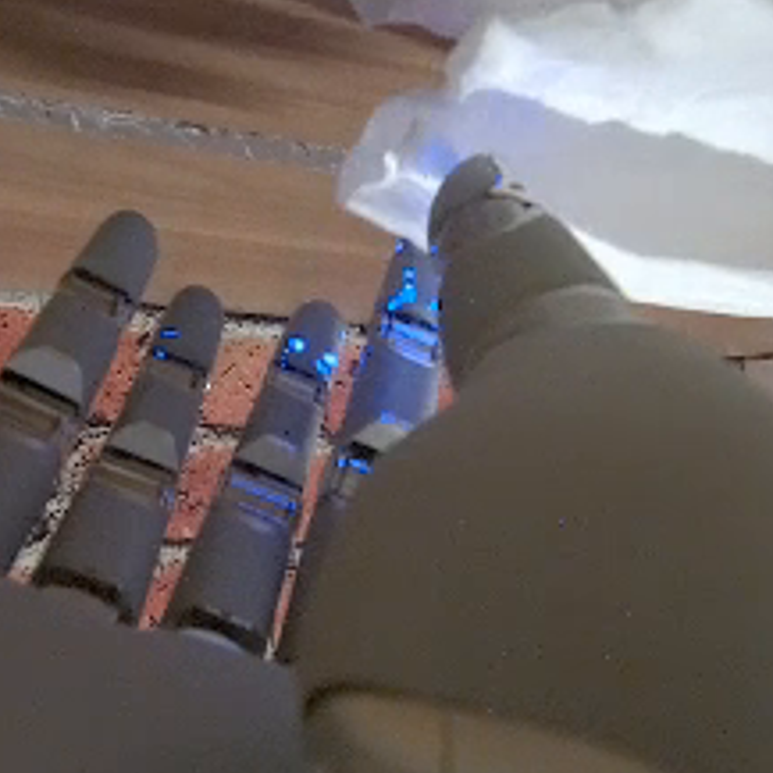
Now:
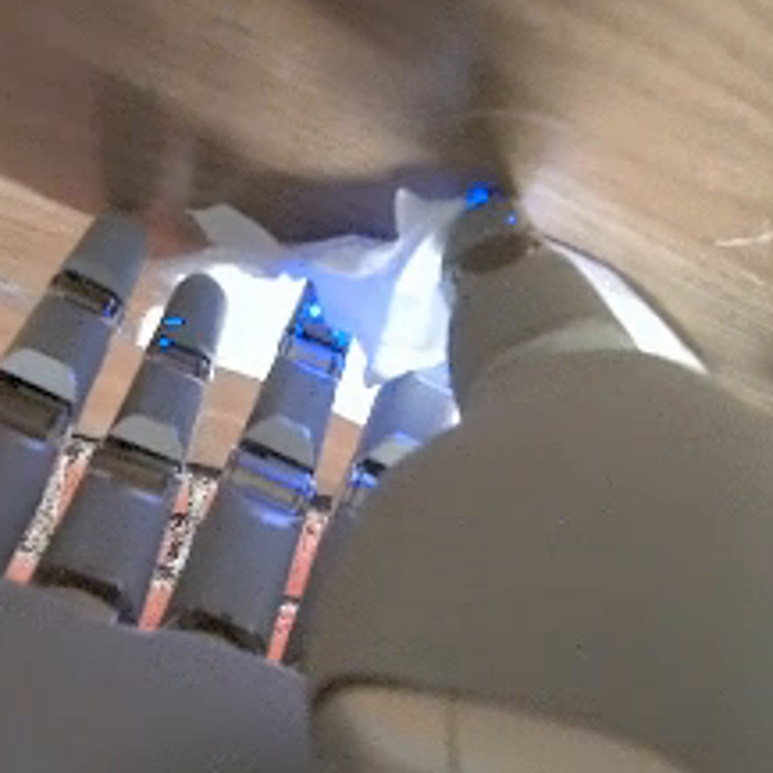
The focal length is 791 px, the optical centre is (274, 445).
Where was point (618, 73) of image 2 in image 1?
out of view
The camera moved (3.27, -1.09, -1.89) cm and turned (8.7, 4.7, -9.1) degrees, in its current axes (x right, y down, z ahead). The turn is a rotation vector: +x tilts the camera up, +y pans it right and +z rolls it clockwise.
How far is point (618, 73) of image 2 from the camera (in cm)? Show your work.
Same point in image 1: out of view, so can't triangulate
Estimated depth ≈ 10.3 cm
